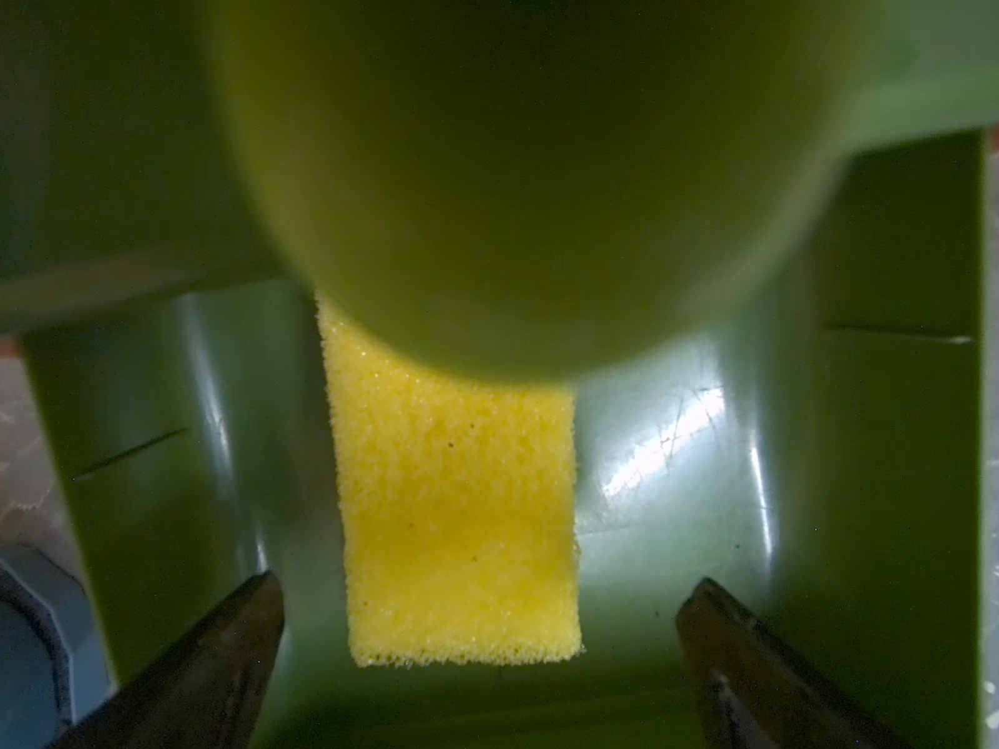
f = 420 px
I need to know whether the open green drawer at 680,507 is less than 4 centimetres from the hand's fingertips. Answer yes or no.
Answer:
no
